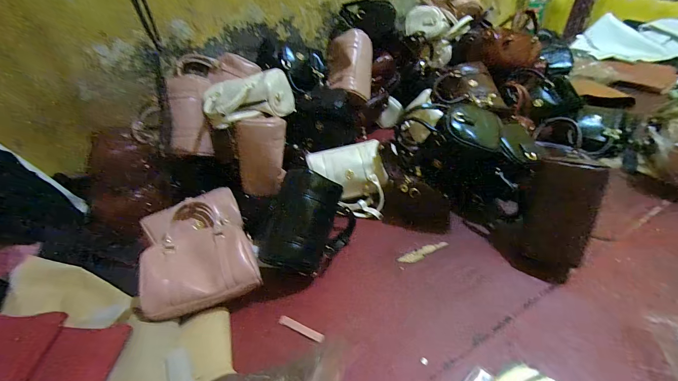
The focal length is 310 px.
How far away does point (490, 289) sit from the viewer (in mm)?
698

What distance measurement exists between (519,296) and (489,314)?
87 millimetres

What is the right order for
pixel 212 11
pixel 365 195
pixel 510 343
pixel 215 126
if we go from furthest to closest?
pixel 212 11
pixel 365 195
pixel 215 126
pixel 510 343

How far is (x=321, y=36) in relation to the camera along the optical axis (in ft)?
4.12

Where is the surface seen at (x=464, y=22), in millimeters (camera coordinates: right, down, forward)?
(526, -707, 1298)

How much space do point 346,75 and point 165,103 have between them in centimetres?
56.9

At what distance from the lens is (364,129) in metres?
1.29

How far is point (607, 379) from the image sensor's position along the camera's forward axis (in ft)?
1.78

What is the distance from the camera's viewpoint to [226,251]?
2.138 feet

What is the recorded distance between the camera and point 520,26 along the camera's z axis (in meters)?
1.14

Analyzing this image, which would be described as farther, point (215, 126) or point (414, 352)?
point (215, 126)

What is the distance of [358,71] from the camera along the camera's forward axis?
3.492 feet

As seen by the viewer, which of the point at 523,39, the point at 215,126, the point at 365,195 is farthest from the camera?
the point at 523,39

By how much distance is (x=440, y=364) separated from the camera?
575 millimetres

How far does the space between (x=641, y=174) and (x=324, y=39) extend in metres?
1.21

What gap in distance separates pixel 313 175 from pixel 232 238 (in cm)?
23.1

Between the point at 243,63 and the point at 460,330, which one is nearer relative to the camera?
the point at 460,330

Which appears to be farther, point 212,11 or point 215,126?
point 212,11

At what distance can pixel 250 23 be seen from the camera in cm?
110.9

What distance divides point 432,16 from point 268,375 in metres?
1.34

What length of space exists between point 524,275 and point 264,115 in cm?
75.8

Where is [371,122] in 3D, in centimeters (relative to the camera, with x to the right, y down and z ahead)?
(13.7, -28.4, 129.6)

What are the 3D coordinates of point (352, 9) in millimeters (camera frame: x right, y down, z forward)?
(53, -681, 1166)
